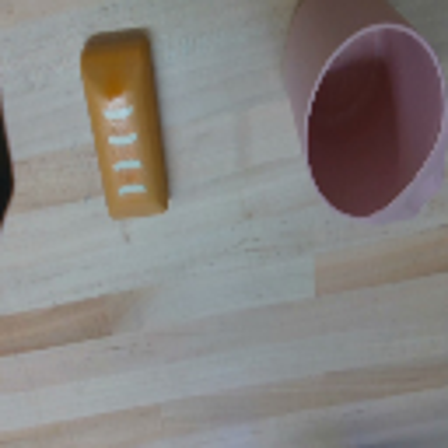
What is the distance between the camera and the pink mug located at <369, 120> (cm)? No need to be exact. Just the number.

31

What does the orange block located at <127, 124> measure across (cm)? No need to be exact. Just the number.

5

Find the distance between the orange block located at <127, 124> and the camera. Measure in cm. No need to be exact. Just the number.

30

